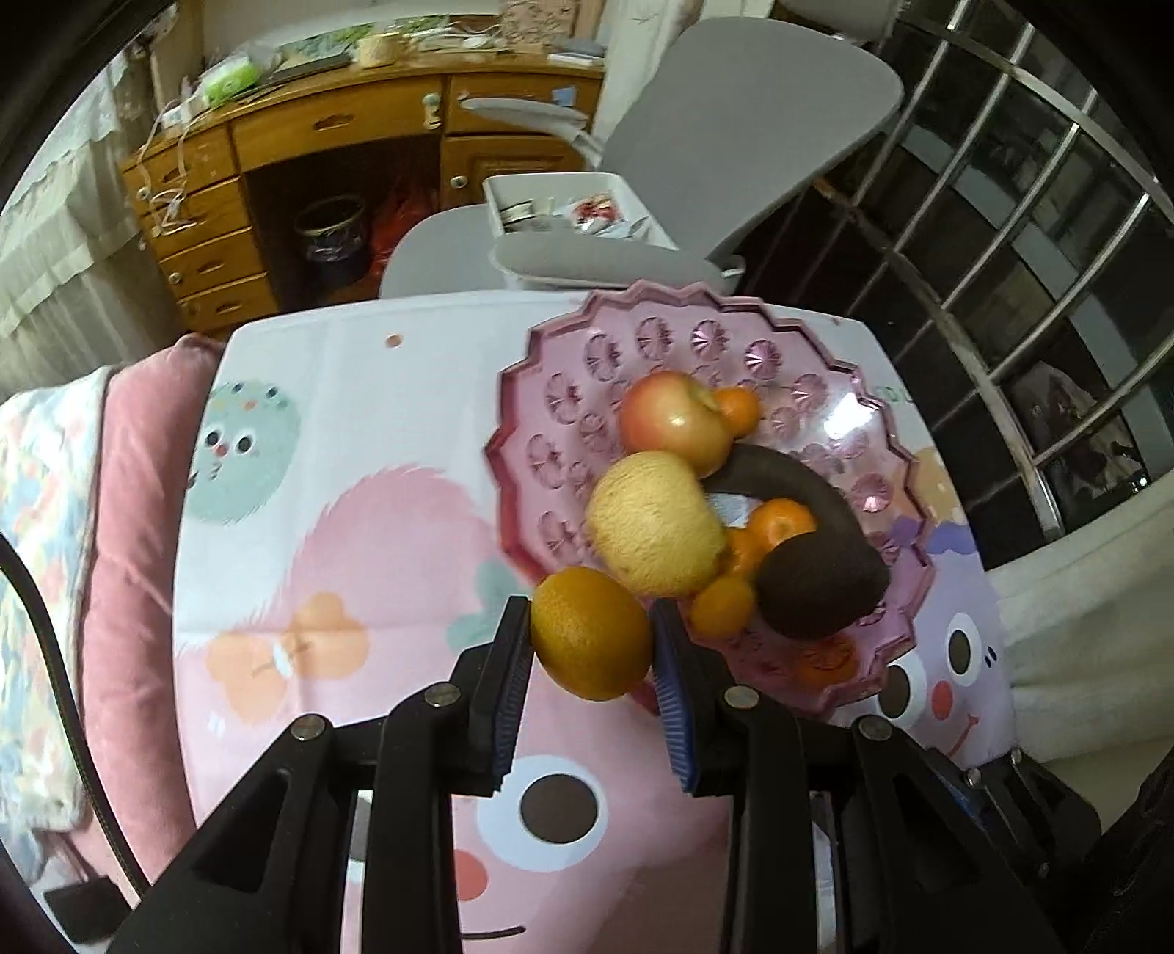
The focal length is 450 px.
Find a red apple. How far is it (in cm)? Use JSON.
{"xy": [670, 412], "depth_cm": 23.0}
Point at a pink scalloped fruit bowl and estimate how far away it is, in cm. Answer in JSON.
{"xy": [556, 439], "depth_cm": 24.2}
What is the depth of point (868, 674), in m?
0.185
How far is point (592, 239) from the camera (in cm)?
35.9
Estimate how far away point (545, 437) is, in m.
0.234
